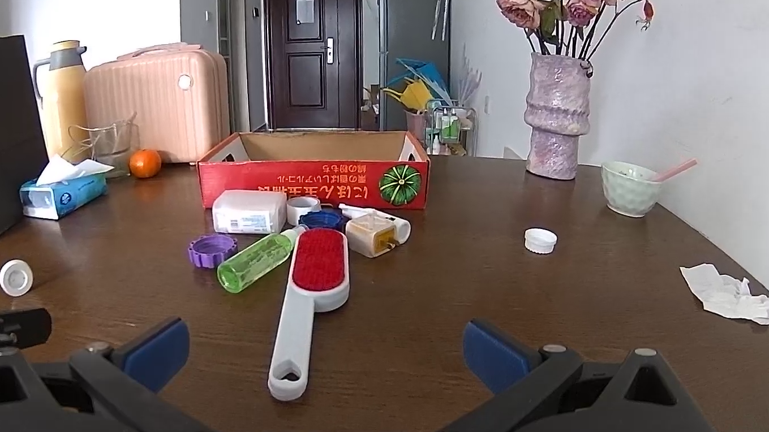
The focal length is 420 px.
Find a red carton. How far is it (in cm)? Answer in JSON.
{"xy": [353, 167], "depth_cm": 56.8}
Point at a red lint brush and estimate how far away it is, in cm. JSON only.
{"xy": [318, 272], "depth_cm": 37.8}
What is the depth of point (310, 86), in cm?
492.3
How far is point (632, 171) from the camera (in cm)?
59.7
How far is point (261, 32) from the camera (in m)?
4.64
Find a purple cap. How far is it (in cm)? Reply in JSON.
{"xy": [208, 251], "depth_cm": 46.1}
